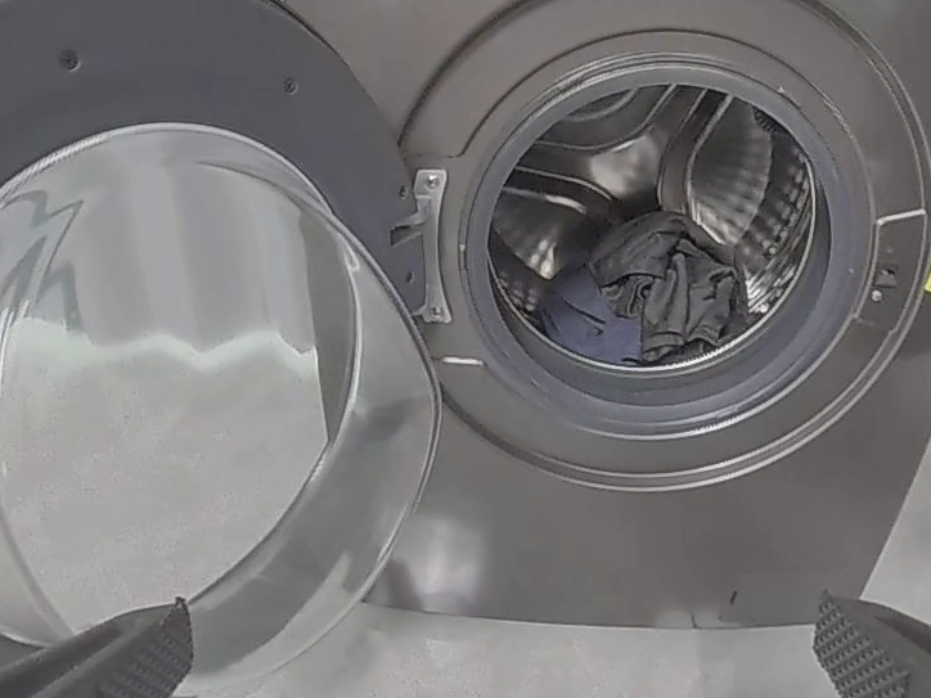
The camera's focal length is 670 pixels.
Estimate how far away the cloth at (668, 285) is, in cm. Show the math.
Real span ≈ 12.6 cm
Endpoints: (620, 317), (717, 254)
Span in the image = √((717 − 620)² + (317 − 254)²) = 116 px
Distance from the camera = focal length × real span / span in the image = 670 × 12.6 / 116 = 72.8 cm
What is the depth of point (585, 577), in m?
0.672
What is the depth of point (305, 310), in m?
0.407
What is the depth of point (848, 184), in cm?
48.1
